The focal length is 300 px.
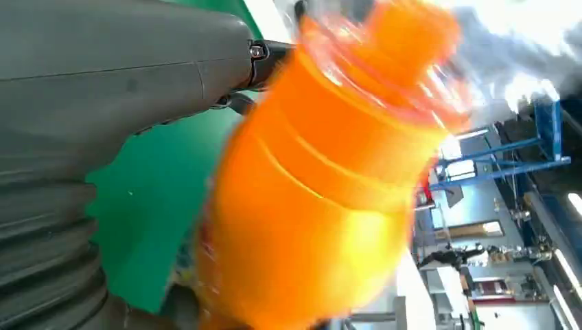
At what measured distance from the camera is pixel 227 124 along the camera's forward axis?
1.737ft

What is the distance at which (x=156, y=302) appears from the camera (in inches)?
12.63

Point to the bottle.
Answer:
(322, 193)
